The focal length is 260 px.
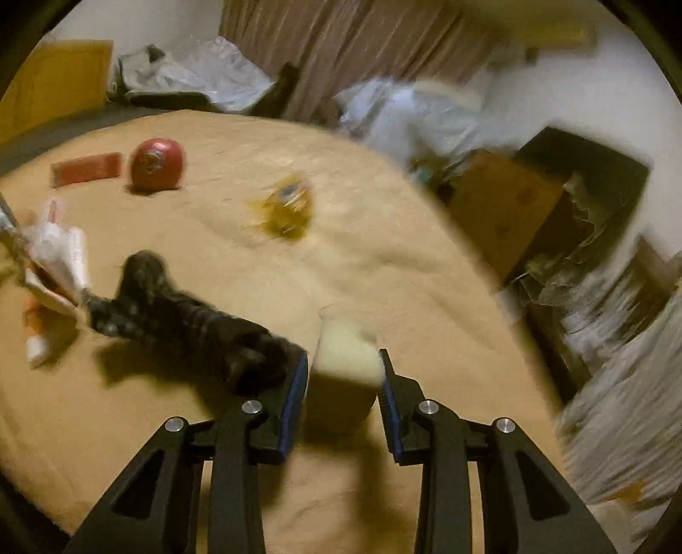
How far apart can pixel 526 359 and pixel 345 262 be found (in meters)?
0.192

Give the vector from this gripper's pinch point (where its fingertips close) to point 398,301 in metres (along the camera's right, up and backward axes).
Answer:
(0.044, 0.027, -0.069)

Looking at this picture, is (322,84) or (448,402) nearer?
(448,402)

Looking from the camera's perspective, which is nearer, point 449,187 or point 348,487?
point 348,487

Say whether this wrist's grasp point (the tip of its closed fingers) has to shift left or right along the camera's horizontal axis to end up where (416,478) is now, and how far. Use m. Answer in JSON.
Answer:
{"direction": "right", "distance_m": 0.035}

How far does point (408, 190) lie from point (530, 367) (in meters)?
0.437

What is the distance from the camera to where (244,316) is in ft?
0.467

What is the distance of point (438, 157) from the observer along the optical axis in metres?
1.577

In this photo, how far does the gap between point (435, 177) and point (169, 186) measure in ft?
5.979

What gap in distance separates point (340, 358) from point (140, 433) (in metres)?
0.096

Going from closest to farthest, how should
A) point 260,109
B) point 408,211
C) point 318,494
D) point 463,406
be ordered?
point 318,494
point 463,406
point 408,211
point 260,109

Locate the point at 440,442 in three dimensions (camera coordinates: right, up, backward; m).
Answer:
(0.027, -0.041, -0.058)

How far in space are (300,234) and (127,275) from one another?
15.9 centimetres

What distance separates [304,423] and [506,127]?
2322mm

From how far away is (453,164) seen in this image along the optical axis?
157.5cm

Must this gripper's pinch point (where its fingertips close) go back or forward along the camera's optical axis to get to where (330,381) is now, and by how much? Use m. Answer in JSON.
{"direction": "back", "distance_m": 0.039}

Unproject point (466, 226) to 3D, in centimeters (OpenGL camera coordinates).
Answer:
(71.8, 36.2, -133.8)

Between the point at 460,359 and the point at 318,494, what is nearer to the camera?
the point at 318,494

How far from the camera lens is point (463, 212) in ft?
4.568

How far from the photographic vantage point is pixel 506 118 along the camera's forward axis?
4.919 ft

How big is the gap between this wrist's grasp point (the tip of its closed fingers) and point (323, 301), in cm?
5.4

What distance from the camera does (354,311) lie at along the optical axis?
0.174 metres

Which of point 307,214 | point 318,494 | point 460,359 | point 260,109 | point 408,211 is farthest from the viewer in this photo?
point 260,109

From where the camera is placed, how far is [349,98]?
1.699 m

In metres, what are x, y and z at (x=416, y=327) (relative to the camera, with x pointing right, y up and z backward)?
(0.054, -0.027, -0.180)

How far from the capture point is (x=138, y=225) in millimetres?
170

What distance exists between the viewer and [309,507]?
0.078 m
